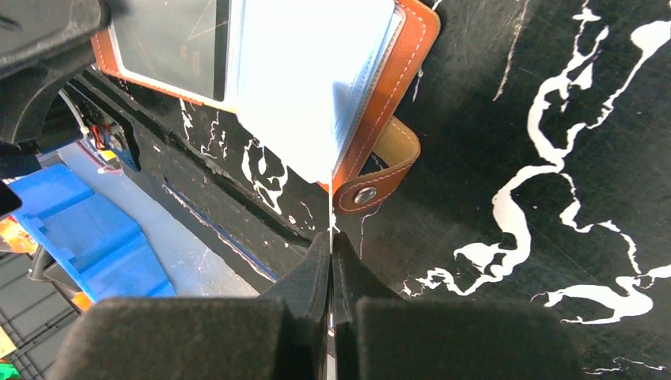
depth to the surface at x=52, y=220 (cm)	54.0
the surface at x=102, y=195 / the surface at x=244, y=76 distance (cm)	56.4
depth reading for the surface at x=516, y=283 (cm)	14.9
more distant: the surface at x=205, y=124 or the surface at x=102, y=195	surface at x=102, y=195
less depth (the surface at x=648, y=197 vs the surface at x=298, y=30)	surface at x=648, y=197
